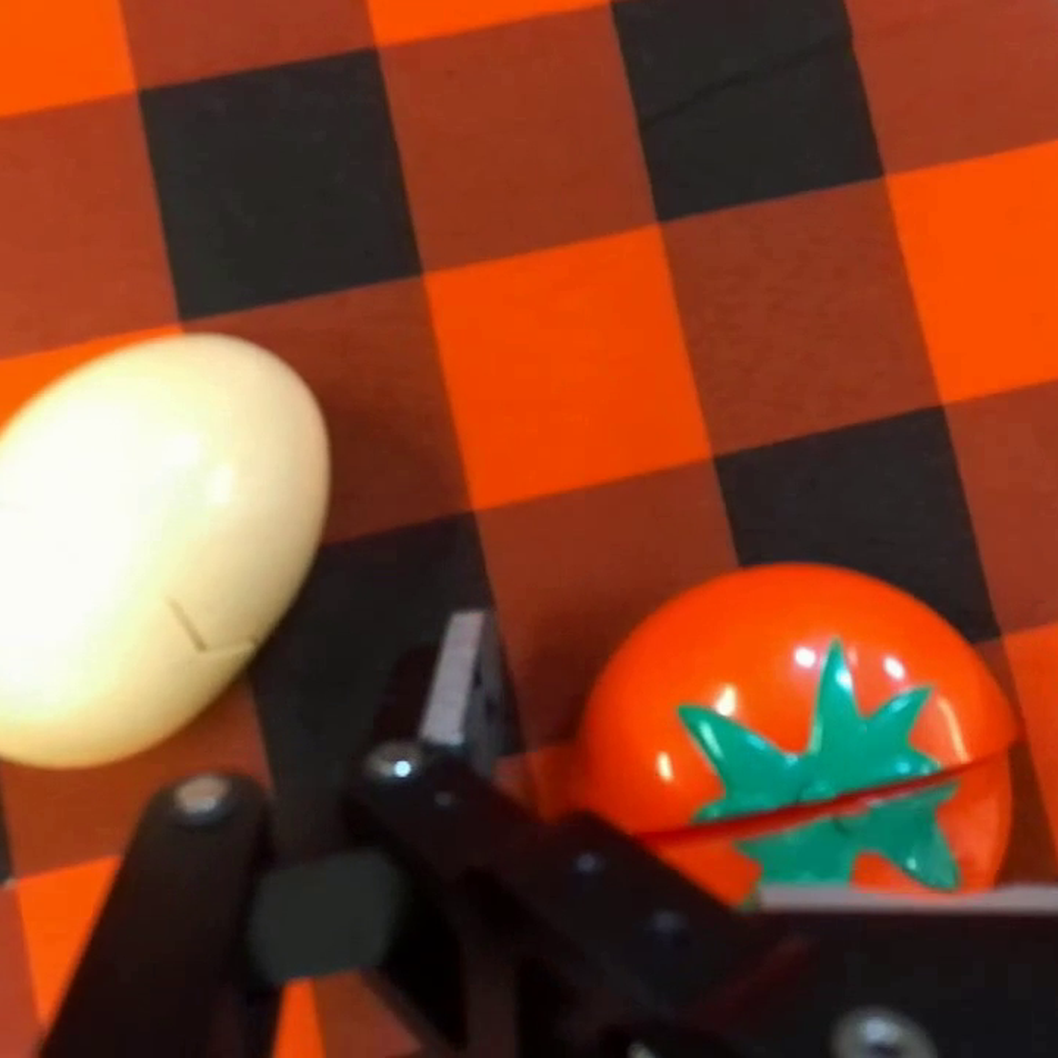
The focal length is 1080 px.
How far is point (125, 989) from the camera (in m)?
0.085
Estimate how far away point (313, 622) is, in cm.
17.6
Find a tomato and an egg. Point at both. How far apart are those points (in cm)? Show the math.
Tomato: pixel (797, 729), depth ≈ 13.4 cm
Egg: pixel (124, 531), depth ≈ 13.9 cm
Offset across the image ≈ 8.9 cm
Depth offset = 13.9 − 13.4 = 0.5 cm
Total distance = √(offset across the image² + depth offset²) = √(8.9² + 0.5²) = 8.9 cm
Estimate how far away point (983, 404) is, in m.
0.184
